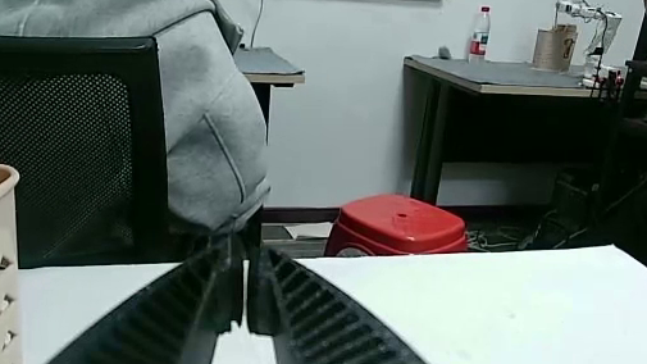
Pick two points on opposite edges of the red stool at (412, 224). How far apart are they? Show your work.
True size ≈ 23.9 cm
Edges: (333, 226), (465, 223)
Size in the image = √((465 - 333)² + (226 - 223)²) = 132 px
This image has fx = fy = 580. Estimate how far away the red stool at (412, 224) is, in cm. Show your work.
Depth = focal length × true size / size in the image = 580 × 23.9 / 132 = 105.0 cm
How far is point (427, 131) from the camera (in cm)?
150.7
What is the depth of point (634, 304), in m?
0.42
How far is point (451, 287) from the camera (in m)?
0.43
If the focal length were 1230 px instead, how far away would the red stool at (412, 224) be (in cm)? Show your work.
Depth = focal length × true size / size in the image = 1230 × 23.9 / 132 = 222.7 cm
